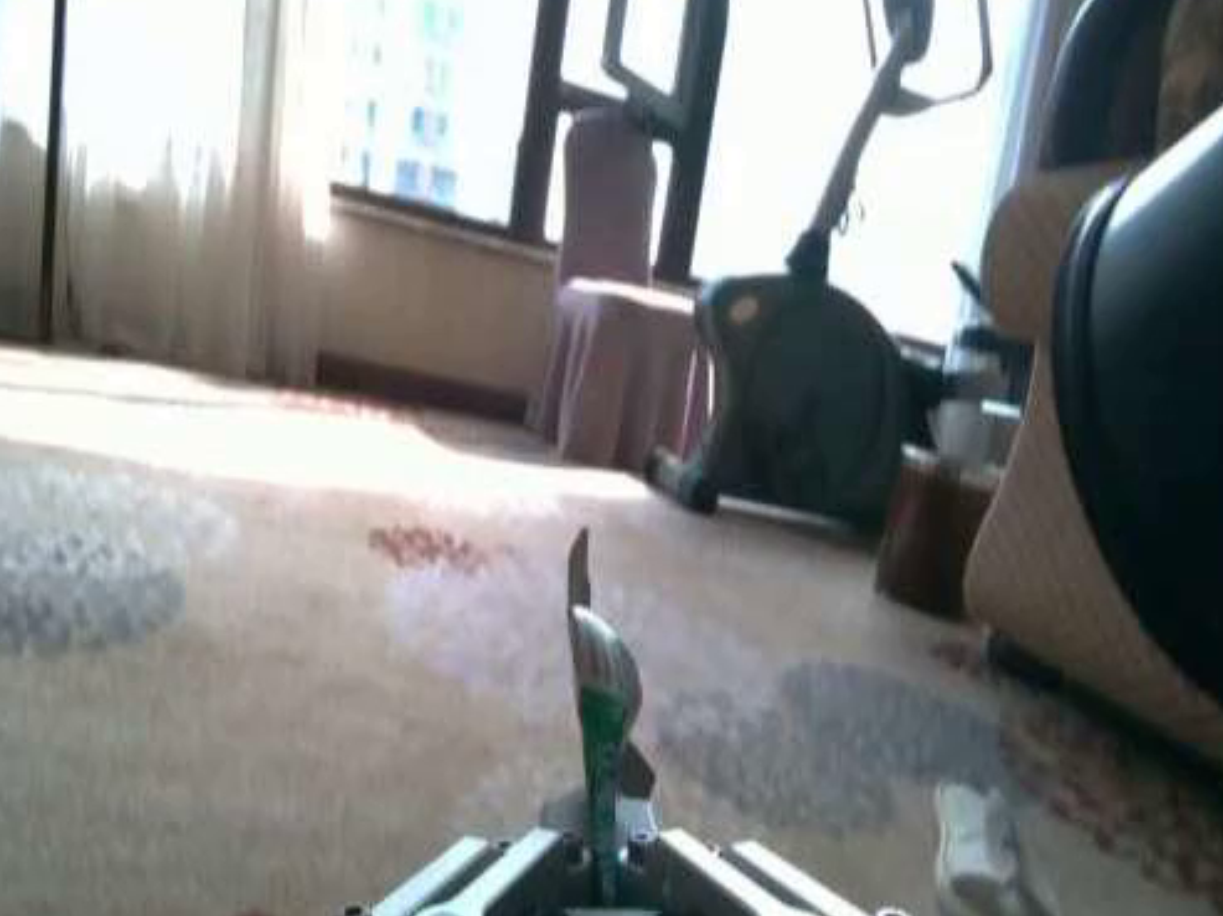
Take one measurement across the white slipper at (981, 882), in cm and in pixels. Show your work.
Real span ≈ 7.9 cm
Edge pixels: (941, 904), (1024, 860)
Span in the image = √((1024 - 941)² + (904 - 860)²) = 94 px
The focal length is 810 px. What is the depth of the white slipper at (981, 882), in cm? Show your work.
Depth = focal length × real span / span in the image = 810 × 7.9 / 94 = 68.1 cm
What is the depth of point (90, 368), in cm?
222.1
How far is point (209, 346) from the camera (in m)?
2.629
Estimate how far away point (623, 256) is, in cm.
294.5
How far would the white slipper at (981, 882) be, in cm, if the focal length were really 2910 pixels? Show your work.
Depth = focal length × real span / span in the image = 2910 × 7.9 / 94 = 244.6 cm
